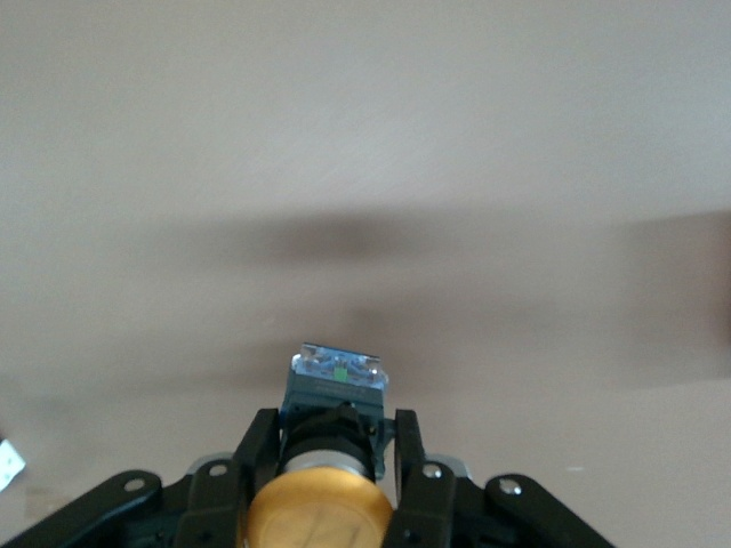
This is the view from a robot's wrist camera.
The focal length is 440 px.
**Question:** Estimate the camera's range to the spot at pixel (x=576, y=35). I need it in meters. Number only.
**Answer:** 0.252

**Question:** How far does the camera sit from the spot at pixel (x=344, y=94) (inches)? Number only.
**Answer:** 9.9

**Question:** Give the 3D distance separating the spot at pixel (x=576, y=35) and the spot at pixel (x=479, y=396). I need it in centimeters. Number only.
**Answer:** 22.6

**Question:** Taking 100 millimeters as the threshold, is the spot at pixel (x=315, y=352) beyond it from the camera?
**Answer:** yes

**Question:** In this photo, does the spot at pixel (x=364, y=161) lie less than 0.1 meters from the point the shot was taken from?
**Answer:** no

